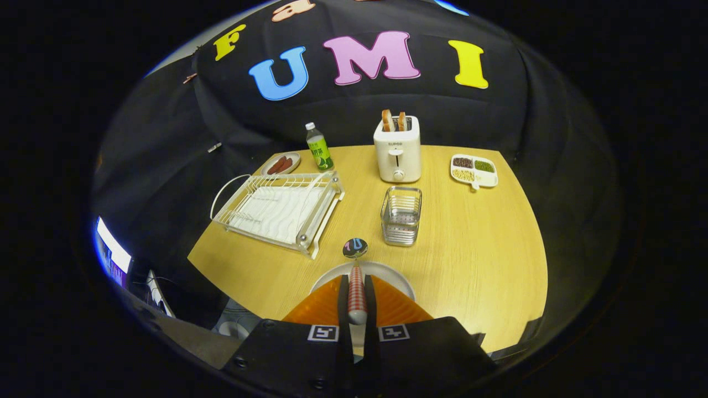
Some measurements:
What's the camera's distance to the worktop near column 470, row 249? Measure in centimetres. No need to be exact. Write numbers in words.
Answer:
Thirty-one centimetres
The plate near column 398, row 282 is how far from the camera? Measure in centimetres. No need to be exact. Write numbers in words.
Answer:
Twenty-nine centimetres
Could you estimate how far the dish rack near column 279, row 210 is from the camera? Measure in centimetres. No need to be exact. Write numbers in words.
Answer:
Fifty-one centimetres
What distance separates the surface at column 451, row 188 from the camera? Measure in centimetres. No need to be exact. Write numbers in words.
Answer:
Forty-four centimetres
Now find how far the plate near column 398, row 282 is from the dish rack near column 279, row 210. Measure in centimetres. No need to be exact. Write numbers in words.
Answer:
Forty centimetres
